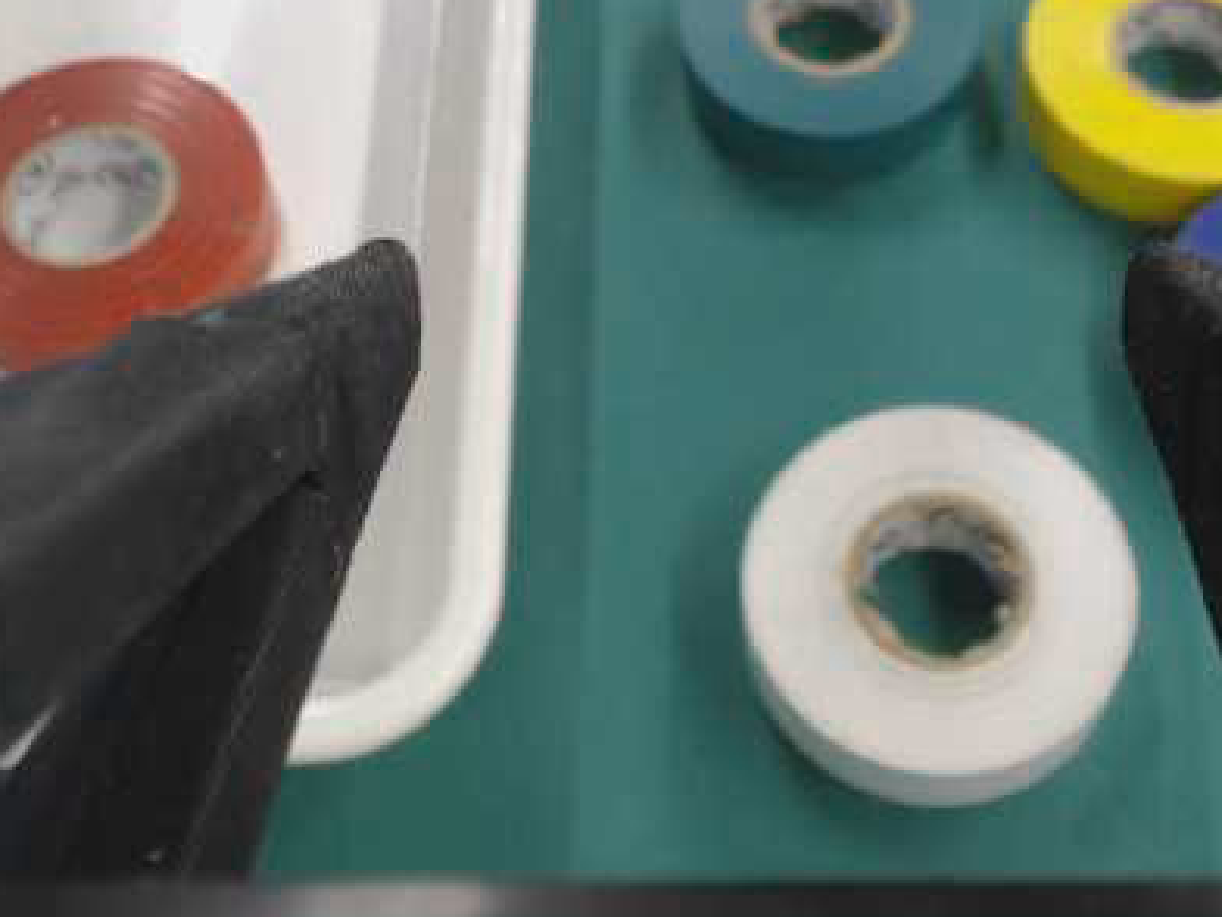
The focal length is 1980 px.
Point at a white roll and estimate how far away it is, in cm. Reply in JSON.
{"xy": [908, 722], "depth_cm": 36.8}
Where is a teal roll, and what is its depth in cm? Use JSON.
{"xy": [830, 20], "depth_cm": 48.9}
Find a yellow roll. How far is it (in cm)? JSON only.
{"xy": [1142, 151], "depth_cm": 44.5}
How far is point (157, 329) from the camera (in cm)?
13.2
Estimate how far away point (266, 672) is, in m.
0.133
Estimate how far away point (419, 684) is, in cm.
34.7
